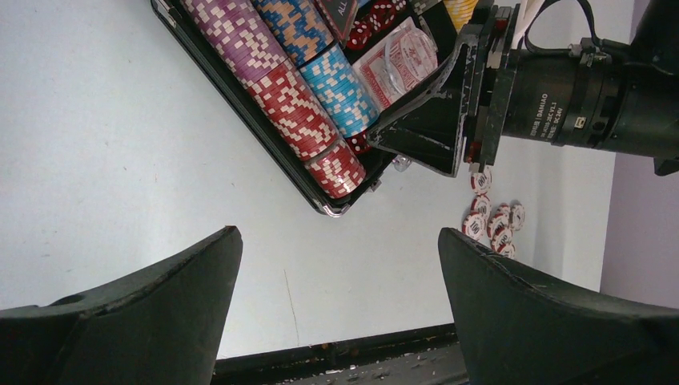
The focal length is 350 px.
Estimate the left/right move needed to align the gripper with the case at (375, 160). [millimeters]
Right by 33 mm.

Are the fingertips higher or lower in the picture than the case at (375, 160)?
Lower.

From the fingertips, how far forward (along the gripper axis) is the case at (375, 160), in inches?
5.2 in.

